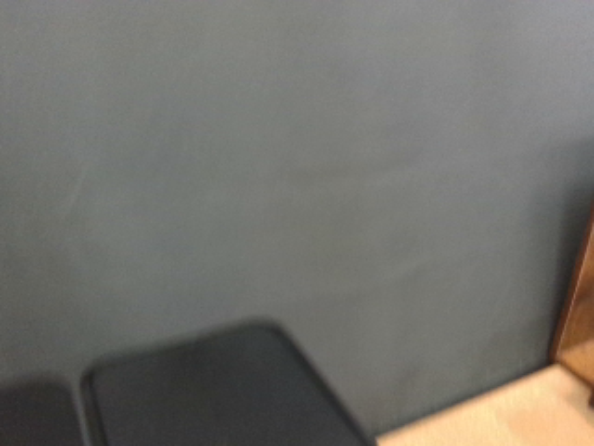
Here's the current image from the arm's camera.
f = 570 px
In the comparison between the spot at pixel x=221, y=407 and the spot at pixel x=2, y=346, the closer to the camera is the spot at pixel x=221, y=407.
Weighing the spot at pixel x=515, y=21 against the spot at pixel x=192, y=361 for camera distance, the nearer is the spot at pixel x=192, y=361.
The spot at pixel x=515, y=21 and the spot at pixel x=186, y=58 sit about 36.0 centimeters from each other.
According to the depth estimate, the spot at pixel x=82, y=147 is 41.2 centimeters from the camera.
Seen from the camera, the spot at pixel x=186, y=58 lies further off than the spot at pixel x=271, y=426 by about 16.3 centimeters.
